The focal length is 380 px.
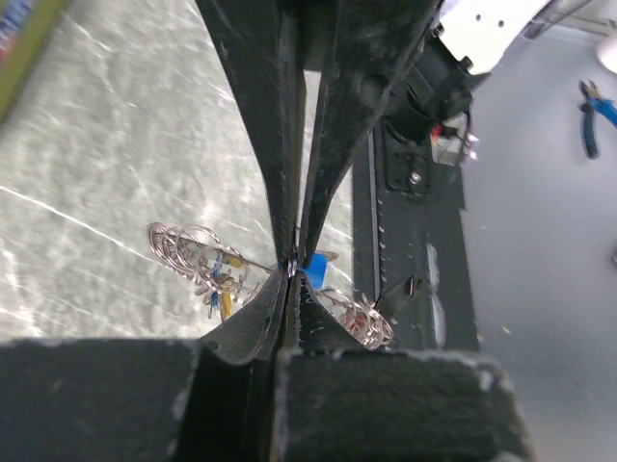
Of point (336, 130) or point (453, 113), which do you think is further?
point (453, 113)

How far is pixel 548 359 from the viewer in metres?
0.45

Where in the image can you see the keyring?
[290, 269]

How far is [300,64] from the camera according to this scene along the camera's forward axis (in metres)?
0.10

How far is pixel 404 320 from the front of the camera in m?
0.43

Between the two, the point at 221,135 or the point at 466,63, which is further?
the point at 221,135

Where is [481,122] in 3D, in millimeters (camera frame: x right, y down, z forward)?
(261, -166, 561)

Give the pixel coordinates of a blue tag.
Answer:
(316, 267)

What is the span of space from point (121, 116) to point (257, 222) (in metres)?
0.21

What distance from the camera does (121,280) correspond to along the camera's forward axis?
15.13 inches

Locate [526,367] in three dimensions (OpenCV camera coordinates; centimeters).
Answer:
(26.0, 15.9, 44.2)

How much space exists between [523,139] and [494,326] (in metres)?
0.30

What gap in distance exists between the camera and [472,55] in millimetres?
369

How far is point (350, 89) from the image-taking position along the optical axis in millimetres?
94

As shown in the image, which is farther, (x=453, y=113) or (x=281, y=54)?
(x=453, y=113)

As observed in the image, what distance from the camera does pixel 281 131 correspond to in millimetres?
106

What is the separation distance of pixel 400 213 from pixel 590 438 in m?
0.34

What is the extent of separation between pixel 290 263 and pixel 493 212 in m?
0.45

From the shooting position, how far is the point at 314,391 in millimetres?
31
